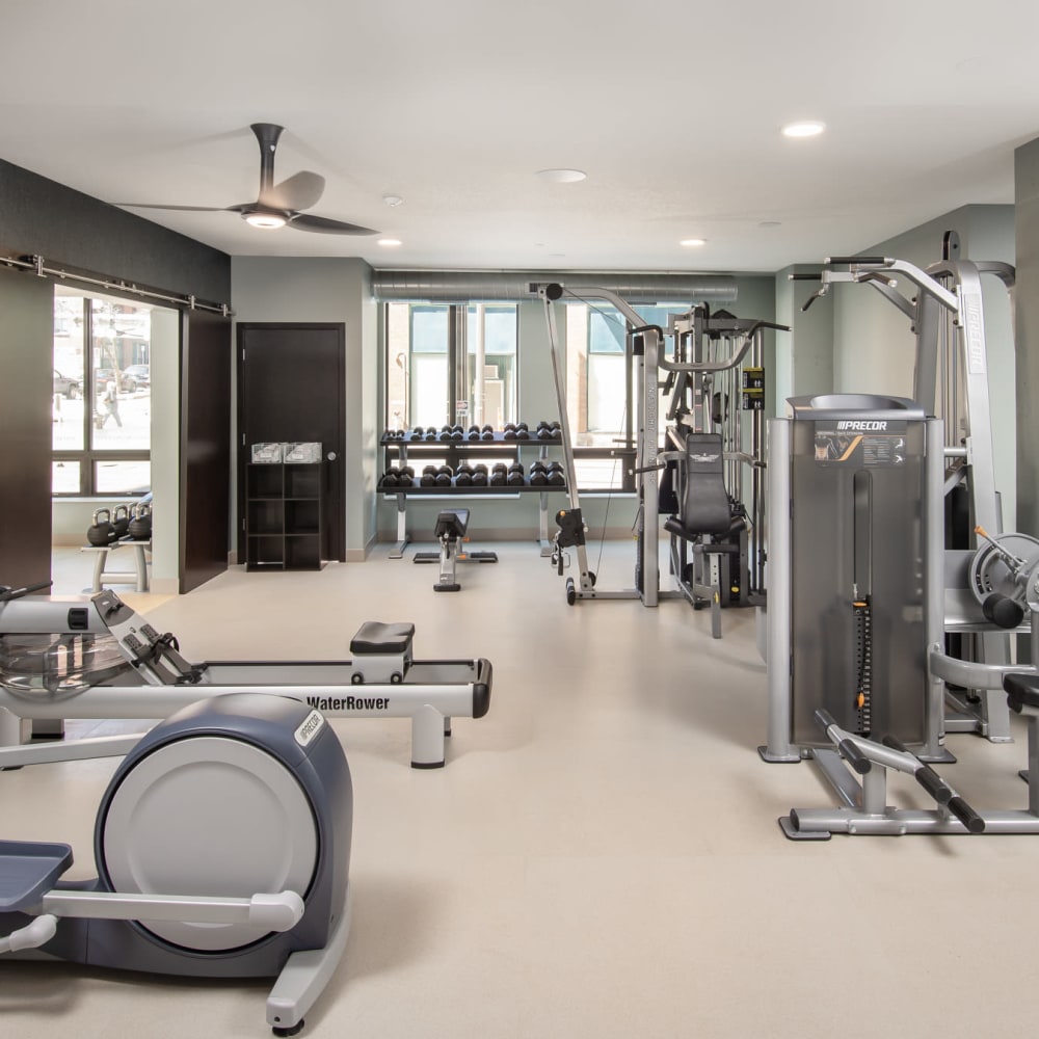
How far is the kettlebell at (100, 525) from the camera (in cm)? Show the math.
Opposite edges: (102, 508), (102, 547)
Real size ≈ 27.3 cm
Size in the image = 547 - 508 = 39 px
Focal length ≈ 920 px
Depth = focal length × real size / size in the image = 920 × 27.3 / 39 = 644.0 cm
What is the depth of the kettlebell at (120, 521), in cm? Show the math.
Opposite edges: (121, 504), (121, 537)
Real size ≈ 24.3 cm
Size in the image = 537 - 504 = 33 px
Depth = focal length × real size / size in the image = 920 × 24.3 / 33 = 677.5 cm
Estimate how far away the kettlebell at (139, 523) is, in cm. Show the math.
Opposite edges: (139, 505), (139, 541)
Real size ≈ 26.3 cm
Size in the image = 541 - 505 = 36 px
Depth = focal length × real size / size in the image = 920 × 26.3 / 36 = 672.1 cm
